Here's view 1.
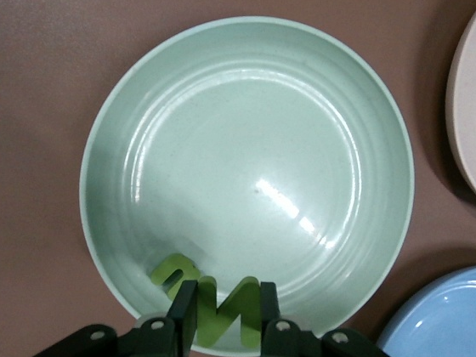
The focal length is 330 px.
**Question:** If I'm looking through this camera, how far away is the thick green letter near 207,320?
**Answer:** Around 0.146 metres.

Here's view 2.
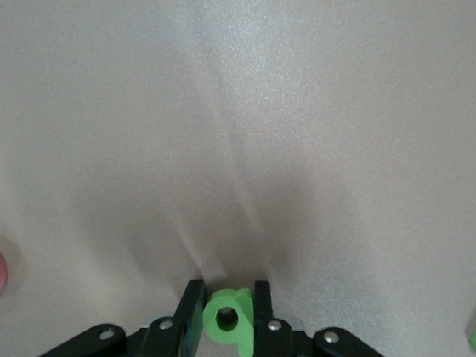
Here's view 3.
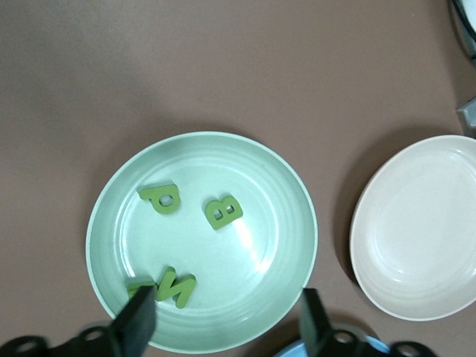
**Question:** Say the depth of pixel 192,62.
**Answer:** Looks like 0.283 metres.

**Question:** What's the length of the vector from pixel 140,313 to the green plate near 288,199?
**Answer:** Roughly 0.186 metres.

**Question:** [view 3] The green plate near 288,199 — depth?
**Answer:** I'd say 0.298 metres.

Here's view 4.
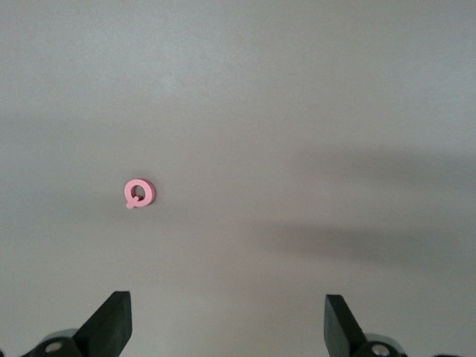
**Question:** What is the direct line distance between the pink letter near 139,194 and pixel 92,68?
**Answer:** Approximately 0.143 metres.

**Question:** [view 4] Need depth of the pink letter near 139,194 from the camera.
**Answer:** Its depth is about 0.375 metres.

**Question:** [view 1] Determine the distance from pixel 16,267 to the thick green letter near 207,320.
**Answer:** Around 0.126 metres.

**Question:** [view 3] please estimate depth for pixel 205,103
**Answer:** Estimated at 0.289 metres.

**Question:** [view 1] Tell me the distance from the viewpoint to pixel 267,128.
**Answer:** About 0.208 metres from the camera.

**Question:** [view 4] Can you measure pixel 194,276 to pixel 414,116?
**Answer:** Just about 0.293 metres.

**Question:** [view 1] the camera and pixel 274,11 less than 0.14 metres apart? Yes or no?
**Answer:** no

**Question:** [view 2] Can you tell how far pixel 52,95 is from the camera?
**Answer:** I'd say 0.154 metres.

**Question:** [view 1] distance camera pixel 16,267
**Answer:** Close to 0.195 metres.

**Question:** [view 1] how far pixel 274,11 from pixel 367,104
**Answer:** It comes to 0.083 metres.

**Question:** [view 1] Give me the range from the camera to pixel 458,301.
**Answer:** About 0.252 metres.

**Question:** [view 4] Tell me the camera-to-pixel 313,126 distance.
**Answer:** Around 0.331 metres.

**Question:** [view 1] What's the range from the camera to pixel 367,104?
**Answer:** Looks like 0.202 metres.

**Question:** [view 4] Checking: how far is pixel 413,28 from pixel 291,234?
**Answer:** I'd say 0.232 metres.

